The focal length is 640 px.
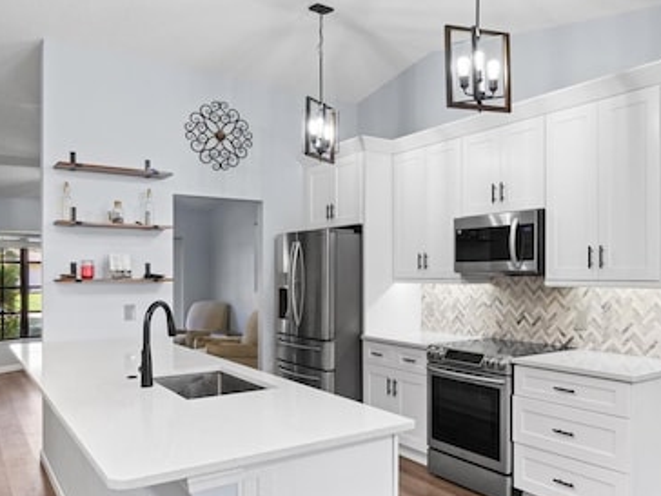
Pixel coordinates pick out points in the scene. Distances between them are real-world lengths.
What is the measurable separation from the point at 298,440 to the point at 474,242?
8.73 ft

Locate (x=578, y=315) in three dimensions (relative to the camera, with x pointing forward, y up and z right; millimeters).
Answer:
(3970, -436, 1612)

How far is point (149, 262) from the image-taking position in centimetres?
510

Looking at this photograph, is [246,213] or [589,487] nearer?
[589,487]

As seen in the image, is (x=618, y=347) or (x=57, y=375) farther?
(x=618, y=347)

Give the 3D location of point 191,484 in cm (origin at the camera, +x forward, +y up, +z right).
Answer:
(168, -62, -36)

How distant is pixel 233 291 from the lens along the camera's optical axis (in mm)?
9685

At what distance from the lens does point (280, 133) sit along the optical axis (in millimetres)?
5805

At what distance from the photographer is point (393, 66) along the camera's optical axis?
18.2ft

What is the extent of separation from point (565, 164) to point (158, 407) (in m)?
2.62

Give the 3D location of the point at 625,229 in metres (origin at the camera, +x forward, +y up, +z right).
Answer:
(3.32, 0.10, 1.60)

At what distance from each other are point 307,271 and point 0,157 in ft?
14.0

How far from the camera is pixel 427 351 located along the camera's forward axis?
4.25 meters

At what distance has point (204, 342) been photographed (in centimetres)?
793

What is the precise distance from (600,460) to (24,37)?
4.55m

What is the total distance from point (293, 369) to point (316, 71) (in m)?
2.54

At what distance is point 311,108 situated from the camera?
3.46 metres

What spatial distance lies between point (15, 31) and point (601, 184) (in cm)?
392

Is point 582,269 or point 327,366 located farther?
point 327,366

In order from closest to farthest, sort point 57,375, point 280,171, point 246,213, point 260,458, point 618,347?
point 260,458 < point 57,375 < point 618,347 < point 280,171 < point 246,213

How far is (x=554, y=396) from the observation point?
3.35 metres

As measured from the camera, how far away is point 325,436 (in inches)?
74.7

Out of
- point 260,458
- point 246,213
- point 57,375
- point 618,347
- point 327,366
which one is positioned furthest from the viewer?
point 246,213
